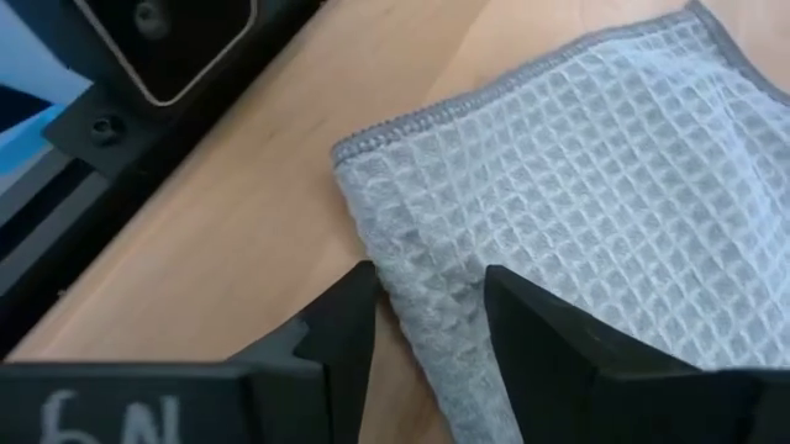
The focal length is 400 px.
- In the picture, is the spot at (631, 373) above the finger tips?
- No.
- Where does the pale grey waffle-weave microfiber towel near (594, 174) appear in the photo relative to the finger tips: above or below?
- In the photo, the pale grey waffle-weave microfiber towel near (594, 174) is above the finger tips.
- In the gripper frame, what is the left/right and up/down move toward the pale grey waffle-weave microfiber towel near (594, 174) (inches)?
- Move 2.1 in right and 1.0 in up.
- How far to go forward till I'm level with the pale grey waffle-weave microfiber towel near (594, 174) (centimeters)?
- Something like 2.7 cm.
